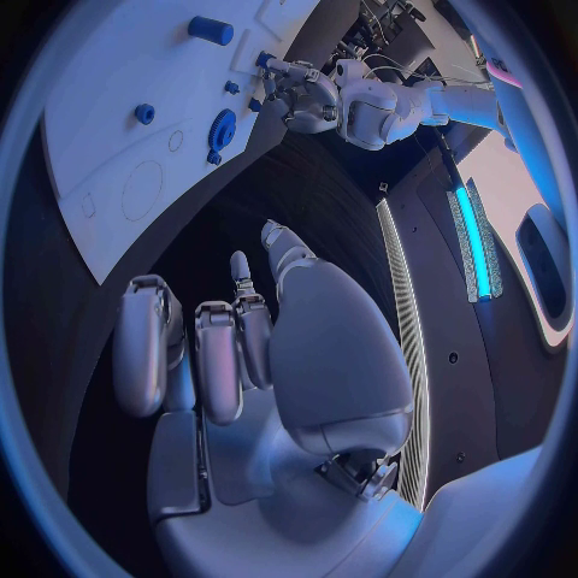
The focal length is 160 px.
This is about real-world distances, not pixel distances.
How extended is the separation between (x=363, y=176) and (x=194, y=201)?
253.5 centimetres

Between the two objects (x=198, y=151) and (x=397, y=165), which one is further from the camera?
(x=397, y=165)

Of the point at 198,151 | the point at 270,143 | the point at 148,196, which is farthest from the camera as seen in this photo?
the point at 270,143

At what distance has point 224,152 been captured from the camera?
28.0 cm

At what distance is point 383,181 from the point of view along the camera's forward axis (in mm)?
1999

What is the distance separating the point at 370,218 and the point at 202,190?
6.770 ft

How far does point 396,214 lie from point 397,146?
33.92 inches

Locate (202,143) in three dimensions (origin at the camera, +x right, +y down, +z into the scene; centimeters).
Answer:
(-12.7, -17.9, 19.3)

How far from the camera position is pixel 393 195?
1.962 m

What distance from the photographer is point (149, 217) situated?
0.169 meters

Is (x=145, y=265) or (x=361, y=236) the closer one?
(x=145, y=265)

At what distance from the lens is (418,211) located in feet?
4.751

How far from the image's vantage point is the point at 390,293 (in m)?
1.400

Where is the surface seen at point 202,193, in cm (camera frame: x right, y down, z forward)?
(-18.4, -17.1, 31.3)

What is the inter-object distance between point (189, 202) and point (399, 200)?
2.503m

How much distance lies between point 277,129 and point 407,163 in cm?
241.5

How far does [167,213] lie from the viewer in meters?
0.226

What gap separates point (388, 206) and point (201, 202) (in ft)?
8.247

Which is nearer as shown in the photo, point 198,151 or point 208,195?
point 198,151

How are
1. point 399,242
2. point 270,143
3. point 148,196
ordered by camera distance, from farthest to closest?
point 399,242, point 270,143, point 148,196

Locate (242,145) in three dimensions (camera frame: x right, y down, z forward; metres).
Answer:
(-0.105, -0.285, 0.334)

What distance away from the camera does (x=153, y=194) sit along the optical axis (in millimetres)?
154

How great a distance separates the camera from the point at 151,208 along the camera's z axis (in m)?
0.163
